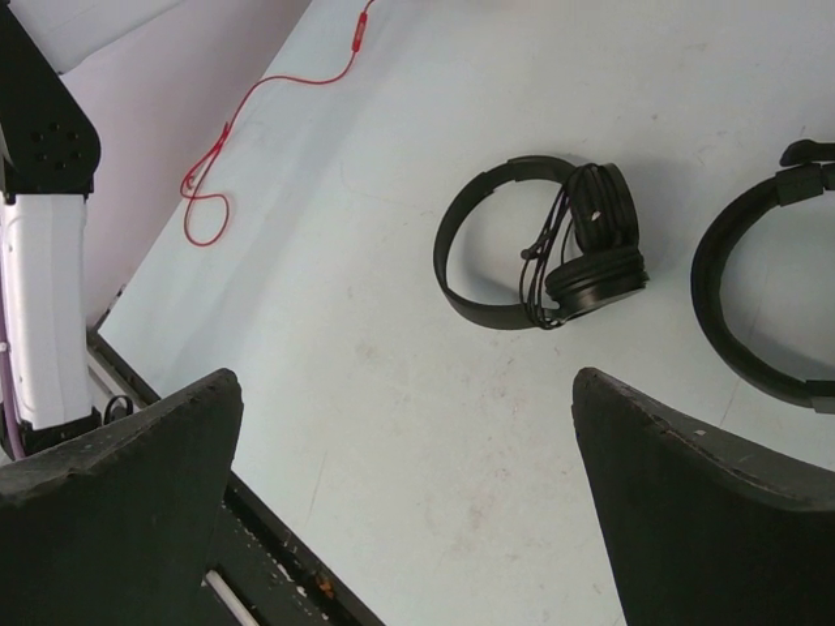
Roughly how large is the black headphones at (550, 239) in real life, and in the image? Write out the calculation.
Physical size ≈ 16.4 cm
Edge pixels: (433, 263), (637, 223)
Size in the image = √((637 − 433)² + (263 − 223)²) = 208 px
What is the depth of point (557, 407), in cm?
41.5
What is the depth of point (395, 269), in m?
0.533
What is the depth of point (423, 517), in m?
0.434
